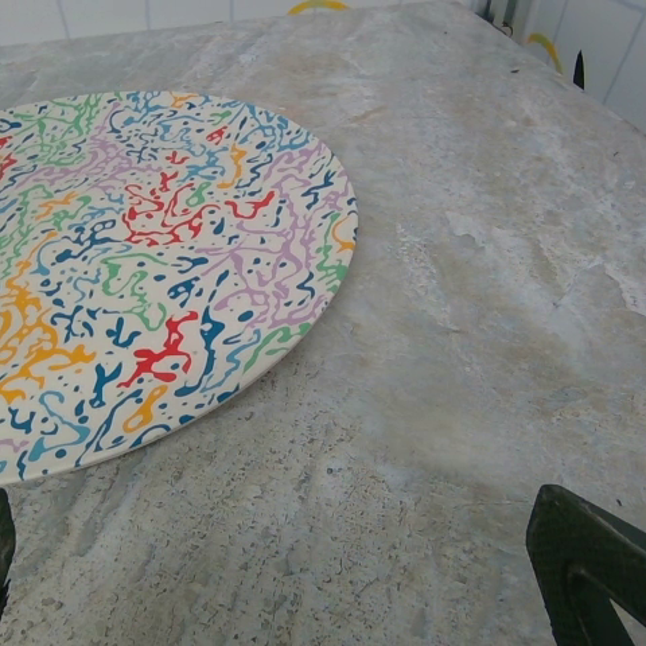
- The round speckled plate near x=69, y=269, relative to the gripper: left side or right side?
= left
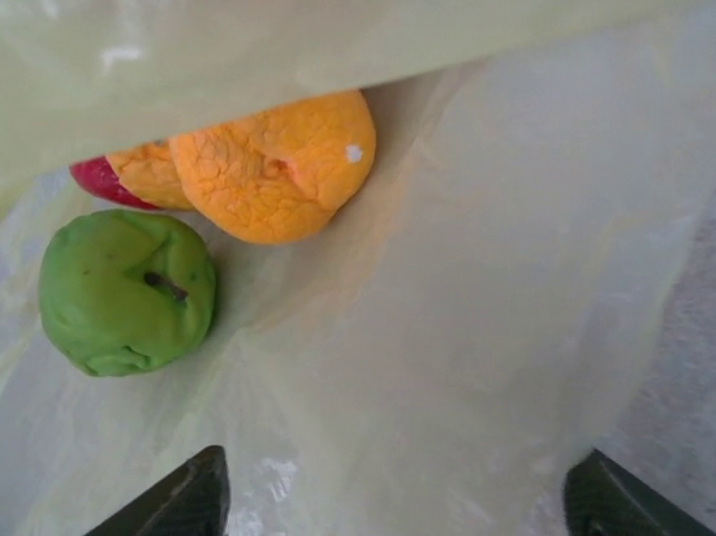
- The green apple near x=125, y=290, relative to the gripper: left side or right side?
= left
